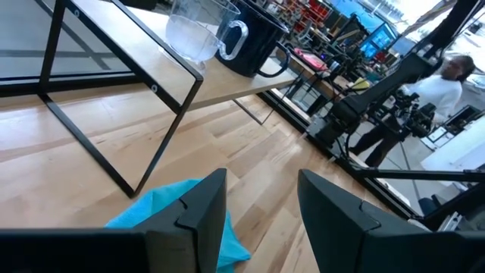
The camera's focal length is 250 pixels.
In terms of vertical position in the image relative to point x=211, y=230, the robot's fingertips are further up.
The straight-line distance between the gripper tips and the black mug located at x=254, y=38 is 298 millimetres.
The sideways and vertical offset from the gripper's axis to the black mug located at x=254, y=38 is 3 millimetres right and 71 millimetres up.
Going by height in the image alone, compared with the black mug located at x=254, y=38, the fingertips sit lower.
